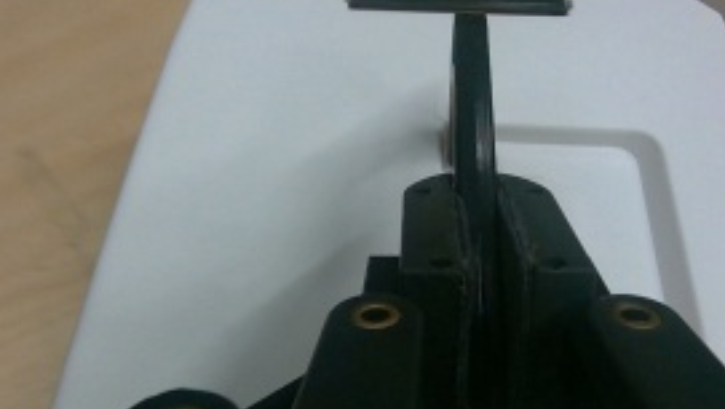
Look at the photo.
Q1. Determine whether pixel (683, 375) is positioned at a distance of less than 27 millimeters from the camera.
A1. no

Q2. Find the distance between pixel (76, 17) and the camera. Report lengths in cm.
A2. In this image, the depth of pixel (76, 17) is roughly 30.9 centimeters.

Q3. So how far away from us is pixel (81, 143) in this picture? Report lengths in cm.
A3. The distance between the lens and pixel (81, 143) is 26.6 centimeters.

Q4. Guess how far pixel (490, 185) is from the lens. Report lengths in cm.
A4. In this image, the depth of pixel (490, 185) is roughly 10.4 centimeters.

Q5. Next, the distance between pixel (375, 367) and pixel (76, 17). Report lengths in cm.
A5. A straight line from pixel (375, 367) to pixel (76, 17) would be 30.8 centimeters long.

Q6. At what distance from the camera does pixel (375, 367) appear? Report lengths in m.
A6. Pixel (375, 367) lies at roughly 0.064 meters from the camera.

